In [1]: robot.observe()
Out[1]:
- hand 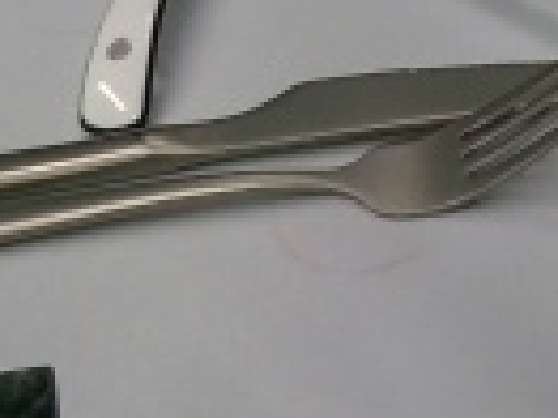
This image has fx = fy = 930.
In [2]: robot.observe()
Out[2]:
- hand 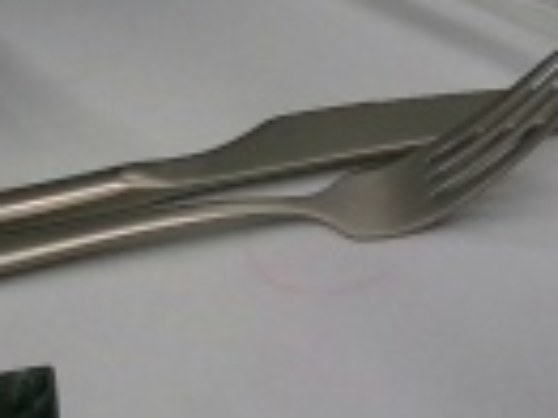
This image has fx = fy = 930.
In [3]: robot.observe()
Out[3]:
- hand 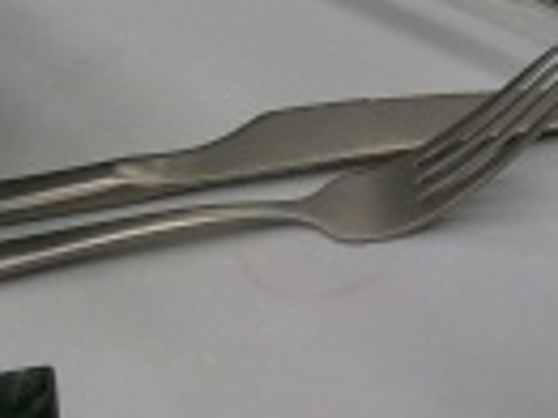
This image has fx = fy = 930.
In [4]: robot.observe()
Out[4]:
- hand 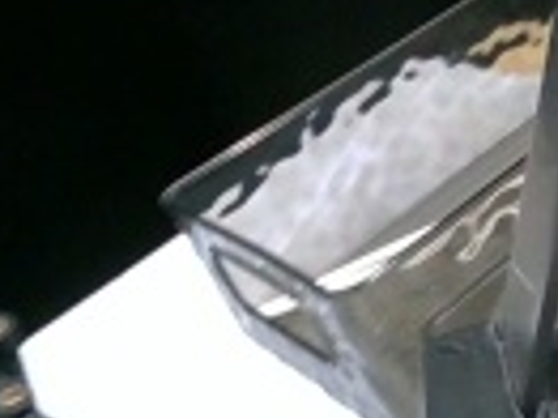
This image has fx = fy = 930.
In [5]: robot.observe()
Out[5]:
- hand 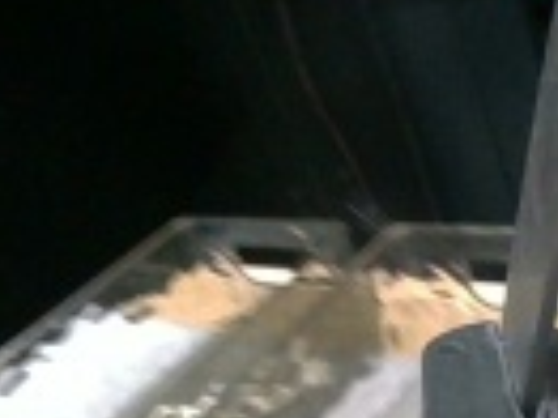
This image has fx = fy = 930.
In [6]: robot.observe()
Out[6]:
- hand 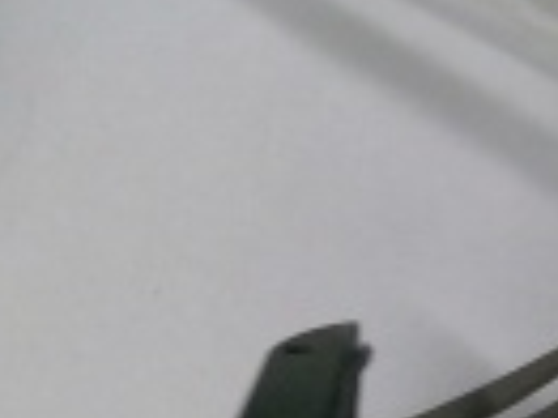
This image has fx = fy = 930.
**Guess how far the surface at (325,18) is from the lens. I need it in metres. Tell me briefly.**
Estimated at 0.179 meters.

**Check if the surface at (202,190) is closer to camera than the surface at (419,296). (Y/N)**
N.

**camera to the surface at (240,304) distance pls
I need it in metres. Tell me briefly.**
It's 0.147 meters away.

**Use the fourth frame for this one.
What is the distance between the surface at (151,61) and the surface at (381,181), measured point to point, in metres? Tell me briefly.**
They're about 0.531 meters apart.

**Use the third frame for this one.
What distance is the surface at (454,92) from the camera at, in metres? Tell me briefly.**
Its depth is about 0.228 meters.

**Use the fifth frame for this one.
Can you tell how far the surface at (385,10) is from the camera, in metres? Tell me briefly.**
I'd estimate 1.494 meters.

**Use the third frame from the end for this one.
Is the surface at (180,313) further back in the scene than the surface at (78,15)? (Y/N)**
N.

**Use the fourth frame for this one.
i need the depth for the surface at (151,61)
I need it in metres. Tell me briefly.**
That's 0.935 meters.

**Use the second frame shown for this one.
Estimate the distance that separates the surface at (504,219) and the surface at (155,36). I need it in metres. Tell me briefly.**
Roughly 0.127 meters.

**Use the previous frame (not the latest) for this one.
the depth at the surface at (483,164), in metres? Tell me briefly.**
It's roughly 1.540 meters from the lens.

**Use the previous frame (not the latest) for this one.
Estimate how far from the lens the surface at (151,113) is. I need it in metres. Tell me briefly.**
1.357 meters from the camera.

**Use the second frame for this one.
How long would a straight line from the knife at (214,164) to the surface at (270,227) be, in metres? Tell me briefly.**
About 0.023 meters, straight-line.

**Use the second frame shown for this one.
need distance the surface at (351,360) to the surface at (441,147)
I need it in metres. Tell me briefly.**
It's about 0.056 meters.

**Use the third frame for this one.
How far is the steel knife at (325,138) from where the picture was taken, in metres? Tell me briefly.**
That's 0.220 meters.

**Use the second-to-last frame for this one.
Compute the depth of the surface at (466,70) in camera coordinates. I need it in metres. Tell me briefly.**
1.478 meters from the camera.

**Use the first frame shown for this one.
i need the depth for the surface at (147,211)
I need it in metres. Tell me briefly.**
That's 0.204 meters.

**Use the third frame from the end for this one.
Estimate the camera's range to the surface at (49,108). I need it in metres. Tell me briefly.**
Looks like 0.881 meters.

